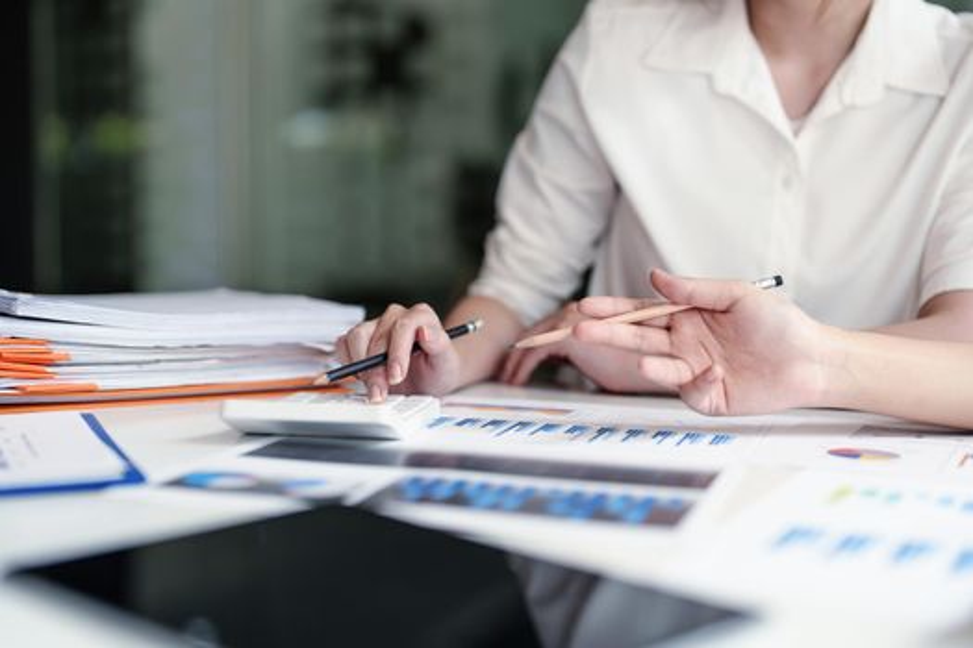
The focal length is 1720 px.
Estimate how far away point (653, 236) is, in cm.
163.7
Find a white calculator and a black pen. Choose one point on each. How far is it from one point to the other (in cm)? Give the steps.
White calculator: pixel (330, 415), depth ≈ 114.5 cm
Black pen: pixel (386, 356), depth ≈ 129.3 cm
Gap in the image plane ≈ 4.6 cm
Depth gap = 129.3 - 114.5 = 14.8 cm
Distance = √(gap in the image plane² + depth gap²) = √(4.6² + 14.8²) = 15.5 cm
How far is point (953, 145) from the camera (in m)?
1.511
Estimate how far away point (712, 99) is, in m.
1.624
